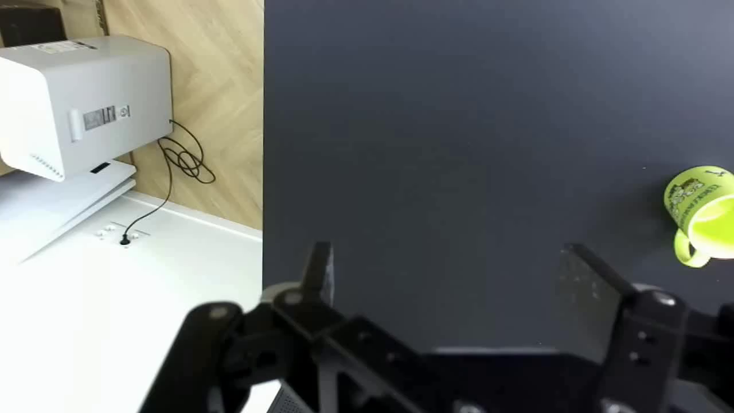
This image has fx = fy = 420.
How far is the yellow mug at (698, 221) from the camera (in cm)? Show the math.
True span ≈ 13.5 cm
Edges: (698, 166), (698, 267)
Span in the image = 267 − 166 = 101 px
Depth = focal length × true span / span in the image = 420 × 13.5 / 101 = 56.1 cm
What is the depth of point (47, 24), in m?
1.65
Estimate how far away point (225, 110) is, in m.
1.71
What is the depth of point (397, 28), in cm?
59.9
